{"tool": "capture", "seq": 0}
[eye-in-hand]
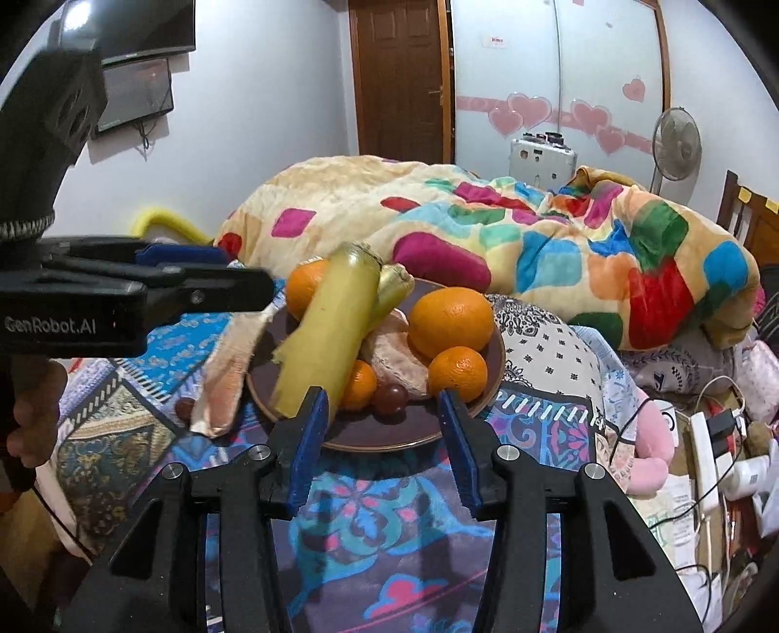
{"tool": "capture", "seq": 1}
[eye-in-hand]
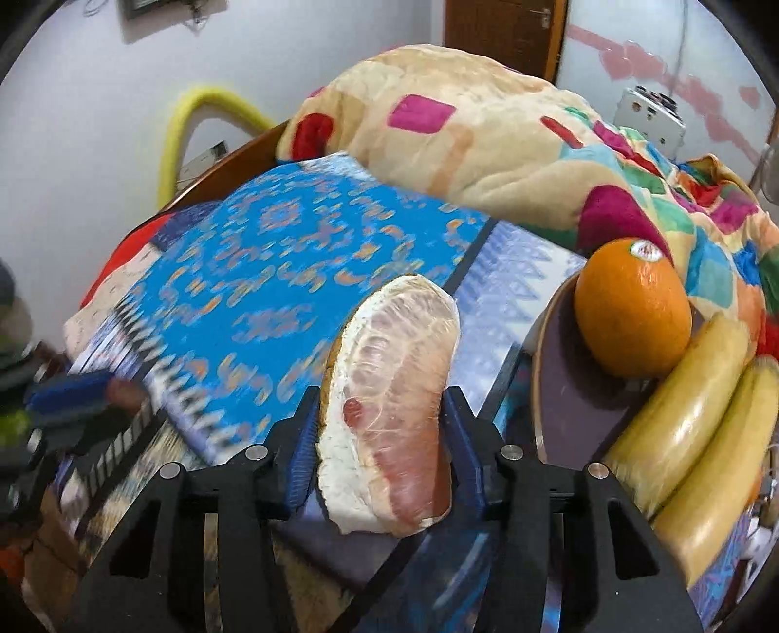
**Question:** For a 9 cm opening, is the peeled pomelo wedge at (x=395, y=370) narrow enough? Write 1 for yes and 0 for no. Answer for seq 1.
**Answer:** 1

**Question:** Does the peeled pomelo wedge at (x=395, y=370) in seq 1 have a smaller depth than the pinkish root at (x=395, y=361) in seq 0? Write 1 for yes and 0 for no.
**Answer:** 1

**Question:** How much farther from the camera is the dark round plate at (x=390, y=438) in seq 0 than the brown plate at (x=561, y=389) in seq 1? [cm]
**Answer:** 4.8 cm

